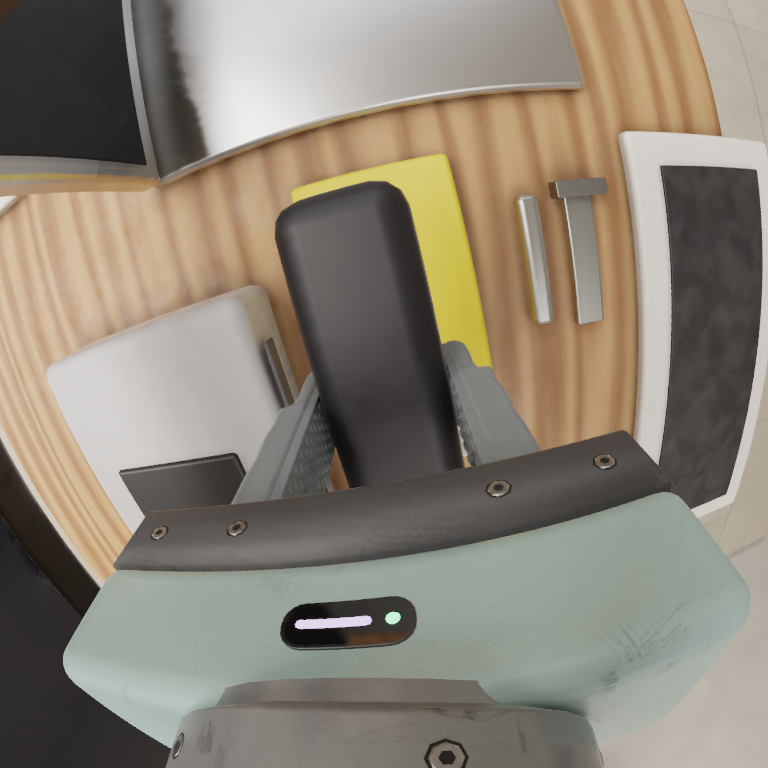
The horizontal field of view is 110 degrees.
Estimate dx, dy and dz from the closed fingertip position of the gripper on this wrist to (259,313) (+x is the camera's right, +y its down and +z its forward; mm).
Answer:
(-123, -66, 184)

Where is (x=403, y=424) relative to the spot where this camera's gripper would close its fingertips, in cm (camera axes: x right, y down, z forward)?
(0.4, 1.7, -4.2)

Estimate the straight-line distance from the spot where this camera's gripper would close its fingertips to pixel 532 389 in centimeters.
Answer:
31.6

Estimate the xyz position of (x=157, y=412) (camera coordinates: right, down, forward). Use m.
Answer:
(-0.238, 0.030, 0.372)

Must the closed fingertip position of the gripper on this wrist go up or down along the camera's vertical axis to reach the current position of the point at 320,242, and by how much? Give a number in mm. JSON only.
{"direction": "up", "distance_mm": 44}

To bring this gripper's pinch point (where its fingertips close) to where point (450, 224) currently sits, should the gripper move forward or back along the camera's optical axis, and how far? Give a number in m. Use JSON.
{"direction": "forward", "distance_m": 0.171}

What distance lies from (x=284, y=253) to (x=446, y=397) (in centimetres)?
7.7

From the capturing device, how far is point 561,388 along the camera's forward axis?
0.449 m

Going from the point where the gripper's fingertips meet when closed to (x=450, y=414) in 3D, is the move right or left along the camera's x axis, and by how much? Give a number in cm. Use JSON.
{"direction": "right", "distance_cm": 2.2}

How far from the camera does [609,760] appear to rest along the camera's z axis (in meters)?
1.015

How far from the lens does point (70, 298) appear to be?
16.22 inches

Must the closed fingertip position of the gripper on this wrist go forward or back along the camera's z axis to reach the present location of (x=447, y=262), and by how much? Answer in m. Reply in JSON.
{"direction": "forward", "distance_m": 0.181}

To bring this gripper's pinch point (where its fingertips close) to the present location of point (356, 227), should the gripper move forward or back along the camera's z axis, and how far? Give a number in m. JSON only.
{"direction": "back", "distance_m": 0.064}

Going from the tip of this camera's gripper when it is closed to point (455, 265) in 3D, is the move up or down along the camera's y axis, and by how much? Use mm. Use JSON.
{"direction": "up", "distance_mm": 111}

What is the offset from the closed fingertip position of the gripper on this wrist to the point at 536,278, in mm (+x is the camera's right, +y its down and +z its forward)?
(152, -105, 190)

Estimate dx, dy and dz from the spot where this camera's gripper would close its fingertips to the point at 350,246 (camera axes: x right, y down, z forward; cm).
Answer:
(-1.4, -4.2, -6.2)

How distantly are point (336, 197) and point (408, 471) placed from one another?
10.2 centimetres

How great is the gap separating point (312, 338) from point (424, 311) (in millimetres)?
40

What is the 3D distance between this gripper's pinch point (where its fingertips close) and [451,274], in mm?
219

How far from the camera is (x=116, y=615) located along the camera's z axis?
5.1 centimetres
